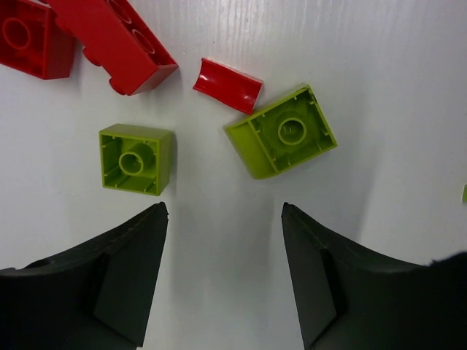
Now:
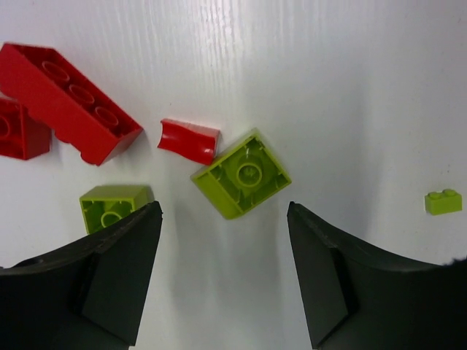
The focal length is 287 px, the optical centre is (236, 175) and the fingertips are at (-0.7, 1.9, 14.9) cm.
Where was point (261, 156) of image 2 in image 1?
[306, 114]
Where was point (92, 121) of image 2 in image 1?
[132, 41]
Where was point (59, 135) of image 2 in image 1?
[89, 53]
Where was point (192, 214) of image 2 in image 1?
[216, 169]
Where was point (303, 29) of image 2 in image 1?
out of view
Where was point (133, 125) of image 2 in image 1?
[168, 58]
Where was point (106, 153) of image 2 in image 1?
[139, 82]
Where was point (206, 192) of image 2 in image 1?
[237, 146]
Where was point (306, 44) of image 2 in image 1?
out of view
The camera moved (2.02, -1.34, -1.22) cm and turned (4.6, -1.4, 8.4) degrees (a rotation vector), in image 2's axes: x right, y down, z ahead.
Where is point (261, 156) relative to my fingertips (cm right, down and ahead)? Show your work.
Match in image 1: (306, 114)
Lens distortion: small
With the camera's turn undone = (306, 114) rotated by (-4.6, 1.4, -8.4) degrees = (304, 127)
Disparity in x = 304 − 261 = 43 px
Pixels from centre = 304 − 236 = 68 px
Depth = (focal length × move right − pixels from centre × move ahead) / disparity = (287 × 2.02 − 68 × (-1.22)) / 43 = (579.74 − (-82.96)) / 43 = 662.7 / 43 = 15.4 cm
Right of the camera = (x − centre x) × depth / focal length = (261 − 236) × 15.4 / 287 = 1.3 cm
Down from the camera = (y − centre y) × depth / focal length = (156 − 175) × 15.4 / 287 = -1.0 cm
Offset = (right, down, depth) − fingertips = (1.3, -1.0, 15.4) − (-0.7, 1.9, 14.9) = (2.0, -2.9, 0.5) cm
Between the fingers? no
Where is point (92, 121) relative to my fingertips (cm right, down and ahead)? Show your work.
Match in image 1: (132, 41)
Lens distortion: small
With the camera's turn undone = (132, 41) rotated by (-4.6, 1.4, -8.4) degrees = (127, 84)
Disparity in y = 84 − 121 = -37 px
Pixels from centre = 84 − 175 = -91 px
Depth = (focal length × move down − pixels from centre × move ahead) / disparity = (287 × (-1.34) − (-91) × (-1.22)) / (-37) = (-384.58 − 111.02) / (-37) = -495.6 / (-37) = 13.4 cm
Right of the camera = (x − centre x) × depth / focal length = (92 − 236) × 13.4 / 287 = -6.7 cm
Down from the camera = (y − centre y) × depth / focal length = (121 − 175) × 13.4 / 287 = -2.5 cm
Offset = (right, down, depth) − fingertips = (-6.7, -2.5, 13.4) − (-0.7, 1.9, 14.9) = (-6.0, -4.4, -1.5) cm
Between the fingers? no
